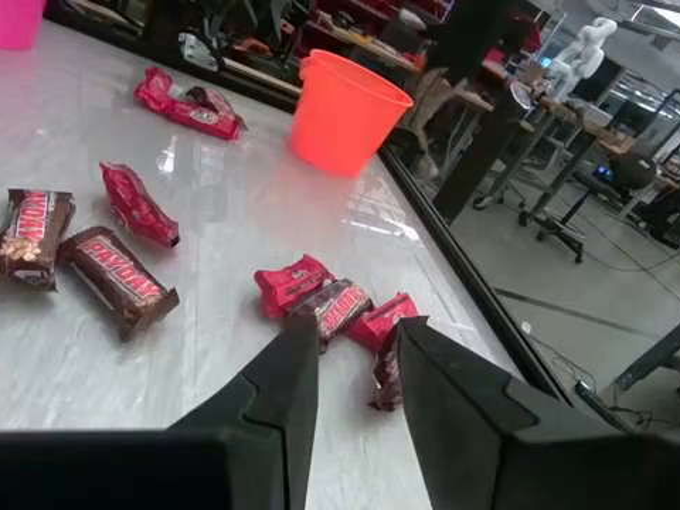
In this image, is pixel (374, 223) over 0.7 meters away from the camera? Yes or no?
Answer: no
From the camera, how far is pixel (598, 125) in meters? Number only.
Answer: 3.60
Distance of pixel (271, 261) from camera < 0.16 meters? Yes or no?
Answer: no
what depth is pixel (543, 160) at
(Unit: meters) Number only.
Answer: 4.21
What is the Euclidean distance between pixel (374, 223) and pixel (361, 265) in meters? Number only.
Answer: 0.11
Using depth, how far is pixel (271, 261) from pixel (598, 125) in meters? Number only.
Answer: 3.94
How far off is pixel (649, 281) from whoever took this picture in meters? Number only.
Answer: 4.13
